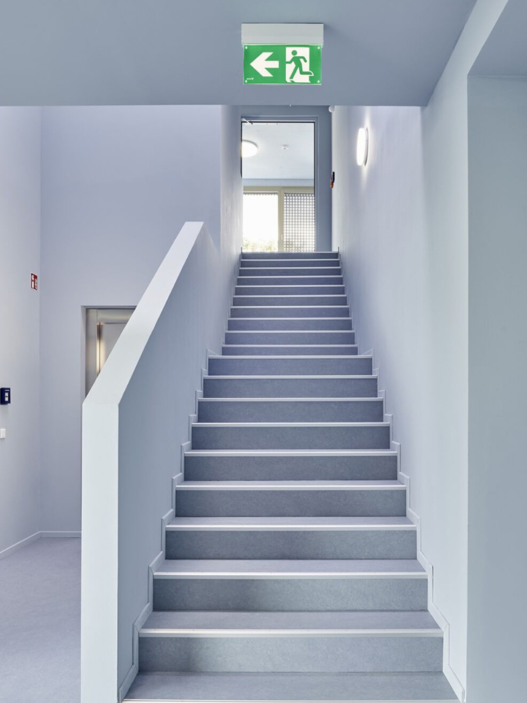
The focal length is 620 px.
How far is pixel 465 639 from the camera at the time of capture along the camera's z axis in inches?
88.3

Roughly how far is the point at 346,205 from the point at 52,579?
176 inches

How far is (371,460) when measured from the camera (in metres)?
3.62

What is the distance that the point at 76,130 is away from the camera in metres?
5.89

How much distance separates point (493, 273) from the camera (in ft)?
7.48

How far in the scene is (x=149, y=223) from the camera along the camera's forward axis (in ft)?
19.2

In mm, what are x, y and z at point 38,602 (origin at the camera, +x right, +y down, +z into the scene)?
(-1409, 1575, 3875)

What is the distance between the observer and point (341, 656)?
99.8 inches

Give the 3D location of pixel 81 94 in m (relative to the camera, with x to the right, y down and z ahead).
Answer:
(-0.81, -1.15, 2.90)

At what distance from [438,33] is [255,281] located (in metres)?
4.29

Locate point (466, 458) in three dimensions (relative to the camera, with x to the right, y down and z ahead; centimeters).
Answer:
(75, 39, 226)

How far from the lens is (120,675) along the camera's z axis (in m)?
2.32

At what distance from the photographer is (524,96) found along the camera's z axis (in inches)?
91.5

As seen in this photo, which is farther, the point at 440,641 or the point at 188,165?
the point at 188,165

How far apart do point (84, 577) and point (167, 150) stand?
14.9 ft

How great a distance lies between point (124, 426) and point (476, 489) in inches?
52.6

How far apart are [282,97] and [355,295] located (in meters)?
2.73

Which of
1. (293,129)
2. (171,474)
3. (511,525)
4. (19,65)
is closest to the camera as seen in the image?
(511,525)

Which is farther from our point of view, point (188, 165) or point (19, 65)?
point (188, 165)

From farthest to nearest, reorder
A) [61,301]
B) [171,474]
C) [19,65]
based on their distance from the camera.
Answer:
1. [61,301]
2. [171,474]
3. [19,65]

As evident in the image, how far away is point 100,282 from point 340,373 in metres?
2.49

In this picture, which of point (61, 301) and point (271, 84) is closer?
point (271, 84)

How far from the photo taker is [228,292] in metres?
5.97
